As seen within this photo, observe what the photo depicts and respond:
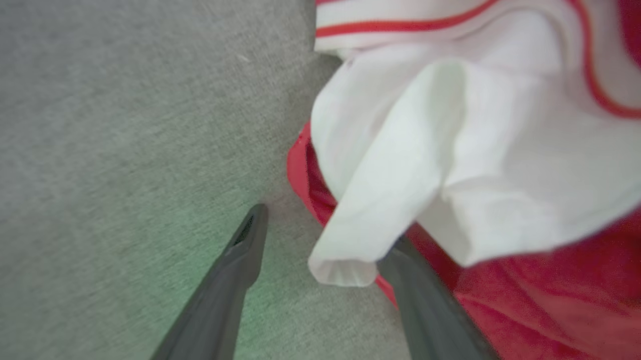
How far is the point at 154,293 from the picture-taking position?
98 mm

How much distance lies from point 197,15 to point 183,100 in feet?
0.113

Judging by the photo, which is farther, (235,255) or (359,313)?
(359,313)

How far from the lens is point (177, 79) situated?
0.096 metres

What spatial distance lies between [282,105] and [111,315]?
11.1cm

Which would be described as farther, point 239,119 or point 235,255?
point 239,119

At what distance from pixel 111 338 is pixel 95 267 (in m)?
0.032

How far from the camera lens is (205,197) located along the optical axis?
3.88 inches

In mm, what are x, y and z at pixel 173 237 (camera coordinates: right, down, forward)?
(-59, 26, 98)

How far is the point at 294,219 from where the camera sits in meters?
0.104

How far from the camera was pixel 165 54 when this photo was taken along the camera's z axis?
95 millimetres

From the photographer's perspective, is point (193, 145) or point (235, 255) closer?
point (235, 255)

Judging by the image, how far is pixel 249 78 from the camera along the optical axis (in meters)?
0.099

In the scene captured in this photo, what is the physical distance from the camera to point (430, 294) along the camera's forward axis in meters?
0.061

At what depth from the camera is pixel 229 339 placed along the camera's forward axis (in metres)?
0.062

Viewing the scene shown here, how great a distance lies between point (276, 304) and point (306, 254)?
25mm

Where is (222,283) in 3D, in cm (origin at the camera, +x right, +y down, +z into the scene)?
(-2.6, 3.0, 6.6)
